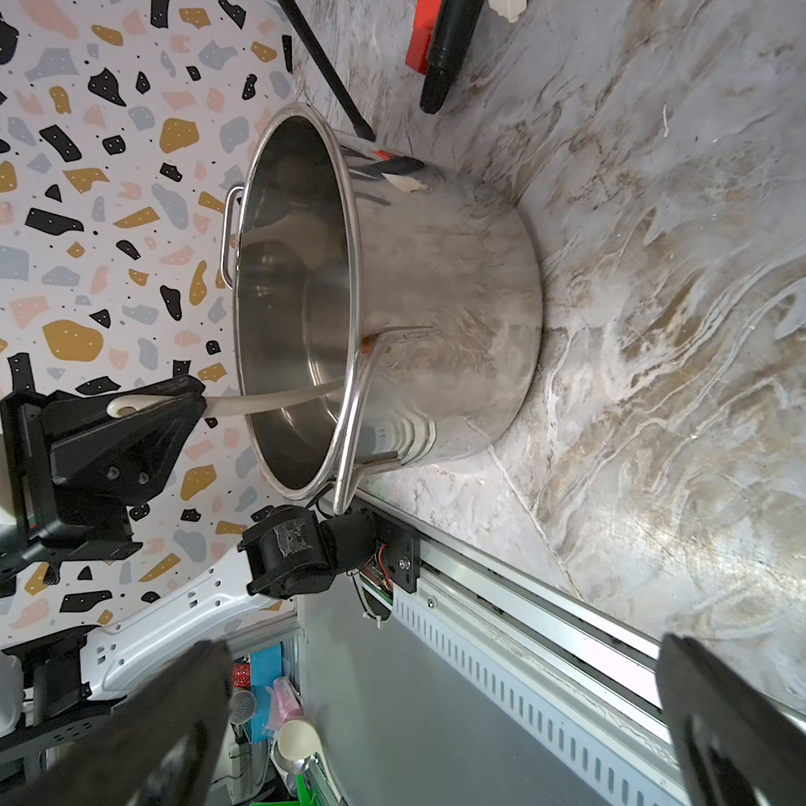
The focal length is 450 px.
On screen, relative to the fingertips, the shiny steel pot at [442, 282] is higher.
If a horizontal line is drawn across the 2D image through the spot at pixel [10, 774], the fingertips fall above it.
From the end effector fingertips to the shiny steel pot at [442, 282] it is 0.224 metres.
